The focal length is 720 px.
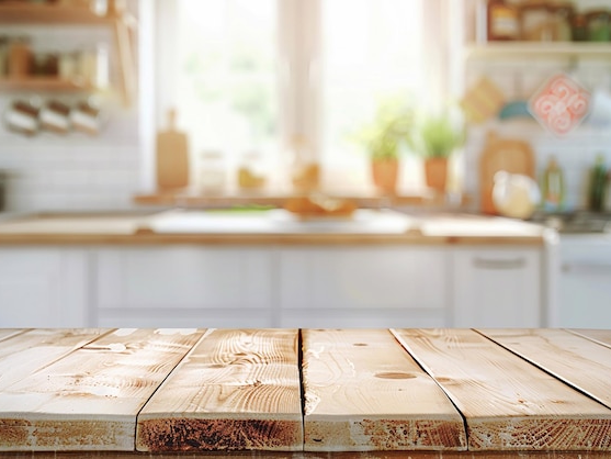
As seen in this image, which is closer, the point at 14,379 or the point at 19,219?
the point at 14,379

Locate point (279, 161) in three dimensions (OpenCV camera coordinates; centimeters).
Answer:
(-13, -32, 343)

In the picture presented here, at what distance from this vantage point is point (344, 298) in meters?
2.38

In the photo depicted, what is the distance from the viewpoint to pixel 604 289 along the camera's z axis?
2.61 meters

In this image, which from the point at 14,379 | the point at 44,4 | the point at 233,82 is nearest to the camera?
the point at 14,379

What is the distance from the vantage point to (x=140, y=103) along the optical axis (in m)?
3.20

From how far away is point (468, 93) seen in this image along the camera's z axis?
3249mm

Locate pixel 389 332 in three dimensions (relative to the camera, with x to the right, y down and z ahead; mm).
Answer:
(124, 151, 1058)

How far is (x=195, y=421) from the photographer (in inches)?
24.3

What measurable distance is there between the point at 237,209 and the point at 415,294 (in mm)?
968

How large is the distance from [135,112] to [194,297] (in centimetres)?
117

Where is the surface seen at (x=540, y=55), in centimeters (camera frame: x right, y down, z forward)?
(106, -78, 324)

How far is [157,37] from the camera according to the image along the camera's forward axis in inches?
134

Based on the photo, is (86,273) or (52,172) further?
(52,172)

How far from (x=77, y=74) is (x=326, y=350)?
2.47 meters

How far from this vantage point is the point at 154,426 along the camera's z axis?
24.3 inches

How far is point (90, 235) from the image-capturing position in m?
2.35

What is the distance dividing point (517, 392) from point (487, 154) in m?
2.67

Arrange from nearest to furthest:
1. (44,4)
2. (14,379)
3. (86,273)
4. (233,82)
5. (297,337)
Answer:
1. (14,379)
2. (297,337)
3. (86,273)
4. (44,4)
5. (233,82)

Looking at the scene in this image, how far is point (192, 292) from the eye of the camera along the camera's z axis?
239 centimetres

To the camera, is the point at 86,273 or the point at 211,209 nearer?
the point at 86,273

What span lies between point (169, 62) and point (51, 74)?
0.58m

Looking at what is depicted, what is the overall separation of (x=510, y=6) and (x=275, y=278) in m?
1.72
